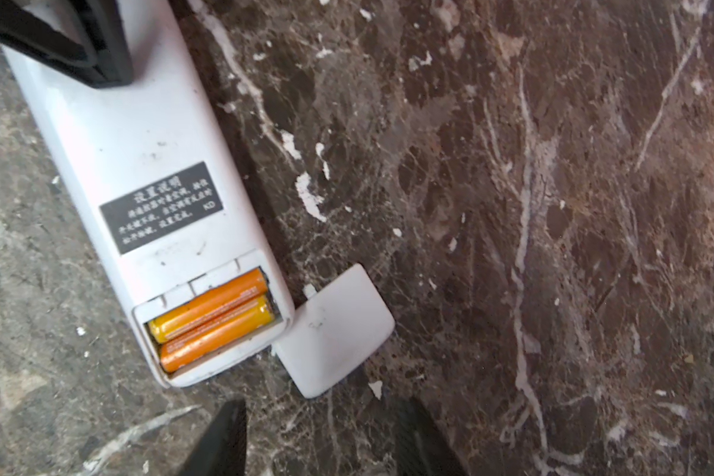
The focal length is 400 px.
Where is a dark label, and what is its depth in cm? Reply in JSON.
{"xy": [174, 201], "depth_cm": 14.0}
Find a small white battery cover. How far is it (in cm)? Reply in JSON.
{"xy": [344, 322], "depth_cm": 17.0}
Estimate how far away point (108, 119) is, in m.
0.134
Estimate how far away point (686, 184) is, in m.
0.225
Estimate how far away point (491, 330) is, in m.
0.194
